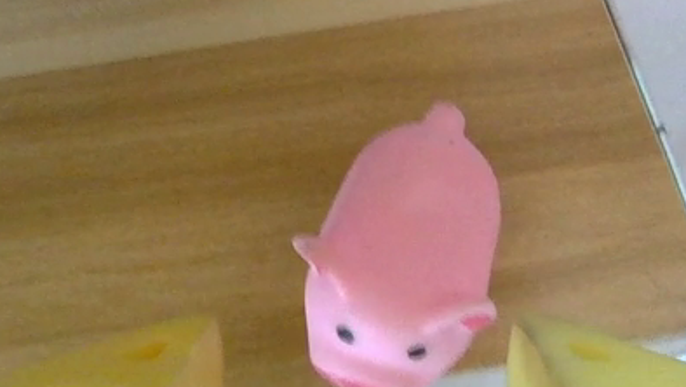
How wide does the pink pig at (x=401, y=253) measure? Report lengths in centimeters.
4cm.
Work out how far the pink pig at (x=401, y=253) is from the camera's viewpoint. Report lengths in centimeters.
11cm.
